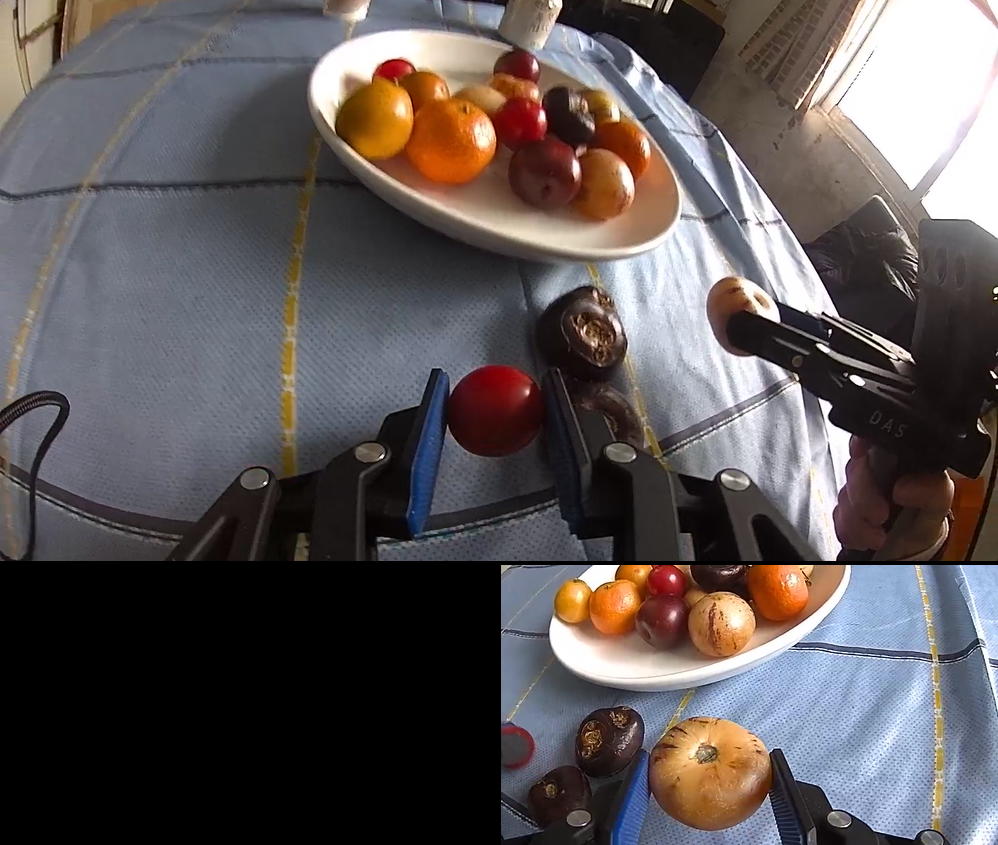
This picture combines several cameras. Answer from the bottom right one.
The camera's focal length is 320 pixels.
Q: What's the distance to the smaller dark fruit at (x=559, y=793) from the camera position? (Unit: mm) Return JSON.
A: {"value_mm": 158}
Q: depth of the larger dark fruit at (x=609, y=740)
(Unit: mm) Return JSON.
A: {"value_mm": 175}
Q: For my lab report, what is the width of the round tan fruit at (x=710, y=772)? (Unit: mm) Return JSON.
A: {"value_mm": 44}
